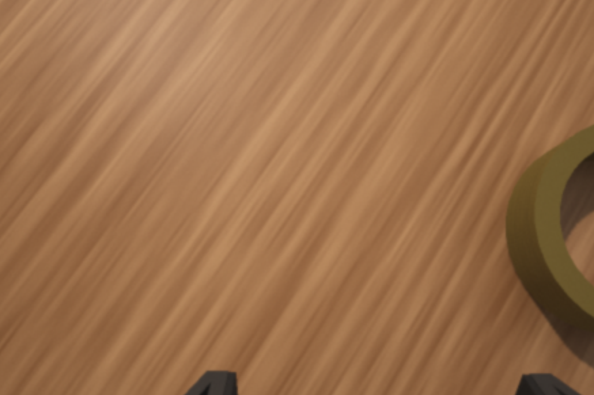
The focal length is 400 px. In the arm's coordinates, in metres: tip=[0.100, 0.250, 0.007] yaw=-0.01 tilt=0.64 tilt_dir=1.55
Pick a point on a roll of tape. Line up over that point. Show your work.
Roll of tape: pixel (544, 236)
Spot straight below the gripper: (332, 348)
Error right in the picture ≈ 0.089 m
Error up in the picture ≈ 0.049 m
Picture right, in the arm's axes = (cos(yaw), sin(yaw)) = (cos(-0.01), sin(-0.01)) = (1.000, -0.010)
Picture up, in the arm's axes = (-sin(yaw), cos(yaw)) = (0.010, 1.000)
Move = error right × picture right + error up × picture up = 0.089 × (1.000, -0.010) + 0.049 × (0.010, 1.000) = (0.089, 0.048) m
Target = tip + move = (0.100, 0.250) + (0.089, 0.048) = (0.189, 0.298) m
Length of the move = √(0.089² + 0.048²) = 0.101 m
Already lined up (within 0.02 m)? 0.101 ≥ 0.02, so no
